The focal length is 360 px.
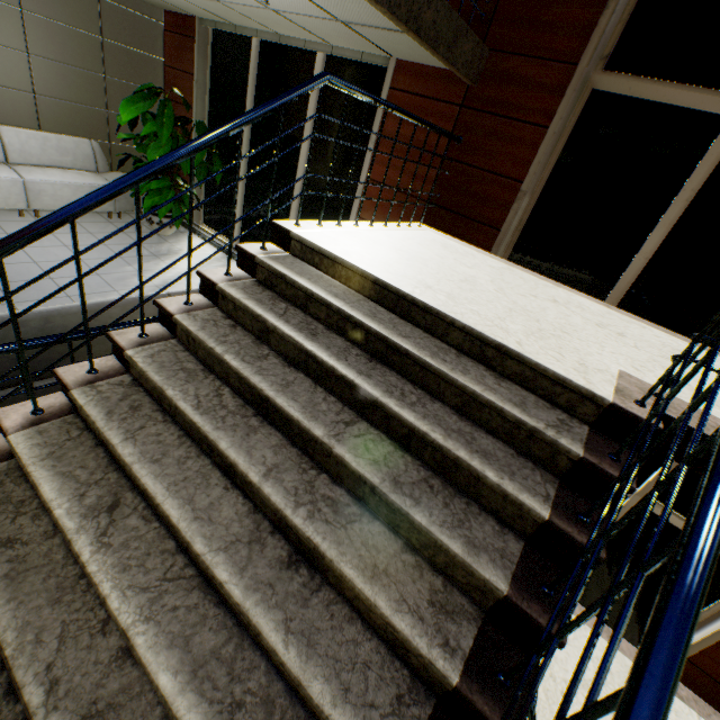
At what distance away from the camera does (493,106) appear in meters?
3.74

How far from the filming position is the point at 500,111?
3715 millimetres

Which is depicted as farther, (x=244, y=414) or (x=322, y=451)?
(x=244, y=414)

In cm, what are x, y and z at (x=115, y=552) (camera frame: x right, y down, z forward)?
(-106, 84, 156)

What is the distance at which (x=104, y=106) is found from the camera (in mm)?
6262

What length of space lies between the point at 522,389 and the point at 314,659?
154 centimetres

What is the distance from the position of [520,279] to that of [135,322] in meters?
3.26

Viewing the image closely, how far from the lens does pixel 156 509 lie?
1.73 metres

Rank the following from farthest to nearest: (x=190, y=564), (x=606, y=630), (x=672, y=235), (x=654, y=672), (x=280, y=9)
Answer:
(x=606, y=630), (x=280, y=9), (x=672, y=235), (x=190, y=564), (x=654, y=672)

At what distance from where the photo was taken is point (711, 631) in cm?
388

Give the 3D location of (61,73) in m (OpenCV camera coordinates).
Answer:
(-4.71, -4.51, 5.67)

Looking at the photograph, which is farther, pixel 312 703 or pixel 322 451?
pixel 322 451

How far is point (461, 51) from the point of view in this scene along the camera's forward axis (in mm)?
3285

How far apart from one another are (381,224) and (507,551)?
3237 mm

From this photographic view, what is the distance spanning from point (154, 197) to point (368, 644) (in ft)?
21.9

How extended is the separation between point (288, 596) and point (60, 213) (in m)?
1.95

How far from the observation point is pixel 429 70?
157 inches

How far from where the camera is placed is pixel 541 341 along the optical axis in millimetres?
2154

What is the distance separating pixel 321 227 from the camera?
2.96m

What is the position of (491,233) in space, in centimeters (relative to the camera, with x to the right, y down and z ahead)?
(149, -144, 409)

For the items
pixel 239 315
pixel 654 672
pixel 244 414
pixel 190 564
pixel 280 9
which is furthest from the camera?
pixel 280 9

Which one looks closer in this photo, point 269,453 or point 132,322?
point 269,453

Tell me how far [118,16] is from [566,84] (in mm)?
7015
